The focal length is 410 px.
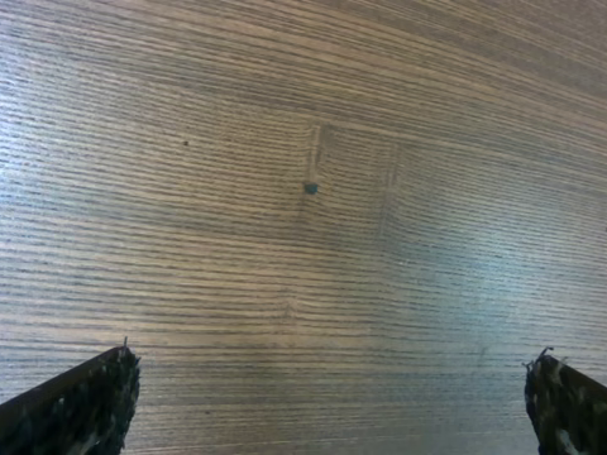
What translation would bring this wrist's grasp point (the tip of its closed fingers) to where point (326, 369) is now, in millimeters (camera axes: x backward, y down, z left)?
(-82, 27, -3)

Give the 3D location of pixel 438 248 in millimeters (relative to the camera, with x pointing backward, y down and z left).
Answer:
(-187, 10, -63)

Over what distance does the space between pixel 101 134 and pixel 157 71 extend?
0.099 ft

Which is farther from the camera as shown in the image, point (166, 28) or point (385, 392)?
point (385, 392)

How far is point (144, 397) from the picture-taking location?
15.8 cm

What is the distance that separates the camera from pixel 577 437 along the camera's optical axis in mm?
73

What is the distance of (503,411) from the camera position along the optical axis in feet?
0.666

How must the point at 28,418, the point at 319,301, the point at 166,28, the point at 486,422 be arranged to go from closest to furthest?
the point at 28,418 < the point at 166,28 < the point at 319,301 < the point at 486,422

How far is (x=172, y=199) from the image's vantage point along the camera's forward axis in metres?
0.157

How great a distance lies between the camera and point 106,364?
0.284 feet

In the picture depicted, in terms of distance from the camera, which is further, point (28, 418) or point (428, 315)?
point (428, 315)

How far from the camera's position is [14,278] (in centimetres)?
14.6

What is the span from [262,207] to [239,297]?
0.037m

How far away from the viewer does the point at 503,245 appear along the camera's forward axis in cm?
19.7

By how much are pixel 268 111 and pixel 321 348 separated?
0.330 ft

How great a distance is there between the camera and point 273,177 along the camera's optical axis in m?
0.166

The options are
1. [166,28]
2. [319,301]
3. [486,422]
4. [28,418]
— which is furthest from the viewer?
[486,422]

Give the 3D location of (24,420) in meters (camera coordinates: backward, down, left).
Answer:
(-0.066, 0.029, 0.042)

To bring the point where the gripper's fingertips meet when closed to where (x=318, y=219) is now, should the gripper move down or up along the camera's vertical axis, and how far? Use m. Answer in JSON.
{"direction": "up", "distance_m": 0.037}

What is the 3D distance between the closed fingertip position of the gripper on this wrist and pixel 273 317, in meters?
0.077

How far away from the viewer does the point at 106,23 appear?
0.149 metres

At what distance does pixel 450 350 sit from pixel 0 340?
18.0cm

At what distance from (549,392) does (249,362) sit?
0.115 metres

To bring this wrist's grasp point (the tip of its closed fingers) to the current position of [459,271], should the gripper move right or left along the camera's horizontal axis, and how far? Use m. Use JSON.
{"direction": "right", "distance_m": 0.068}

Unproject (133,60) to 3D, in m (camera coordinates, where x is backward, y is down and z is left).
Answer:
(-0.151, -0.060, 0.060)

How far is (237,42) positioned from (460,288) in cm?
14.6
